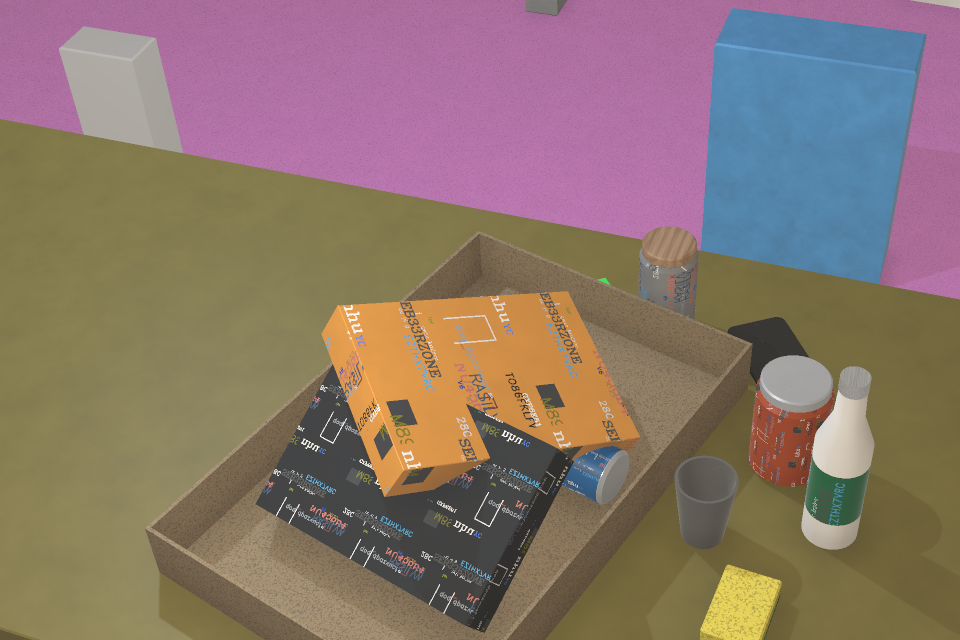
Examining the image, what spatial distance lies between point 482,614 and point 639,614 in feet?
0.549

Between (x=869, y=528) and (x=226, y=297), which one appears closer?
(x=869, y=528)

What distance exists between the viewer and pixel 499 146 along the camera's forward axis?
3.548 m

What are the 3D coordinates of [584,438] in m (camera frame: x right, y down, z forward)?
(0.114, 0.129, 1.520)

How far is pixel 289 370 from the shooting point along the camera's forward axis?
5.767 feet

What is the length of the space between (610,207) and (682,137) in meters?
0.343

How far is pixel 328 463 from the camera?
1514 mm

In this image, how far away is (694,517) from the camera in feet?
4.832

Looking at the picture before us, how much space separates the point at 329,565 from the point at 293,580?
42 mm

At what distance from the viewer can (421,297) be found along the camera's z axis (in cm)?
176.2

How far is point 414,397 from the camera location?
145.3 cm

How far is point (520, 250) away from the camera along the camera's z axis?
70.55 inches

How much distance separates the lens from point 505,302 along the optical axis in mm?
1597

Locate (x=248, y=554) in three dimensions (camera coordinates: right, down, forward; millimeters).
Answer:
(-255, 259, 1538)

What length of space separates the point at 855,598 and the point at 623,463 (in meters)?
0.283

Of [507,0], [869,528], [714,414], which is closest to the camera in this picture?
[869,528]
